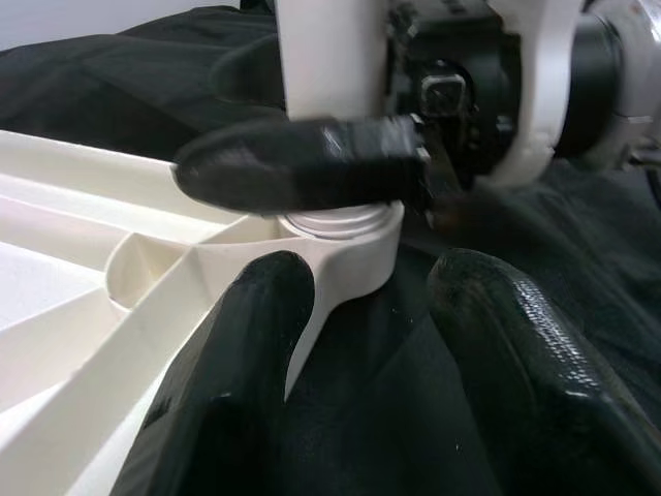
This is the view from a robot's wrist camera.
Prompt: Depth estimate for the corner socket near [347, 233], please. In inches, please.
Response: 4.9 inches.

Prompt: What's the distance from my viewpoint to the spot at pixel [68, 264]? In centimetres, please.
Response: 14.8 centimetres.

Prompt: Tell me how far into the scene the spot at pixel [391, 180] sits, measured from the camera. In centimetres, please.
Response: 9.5 centimetres.

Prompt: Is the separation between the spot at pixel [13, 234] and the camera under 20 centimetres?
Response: Yes.

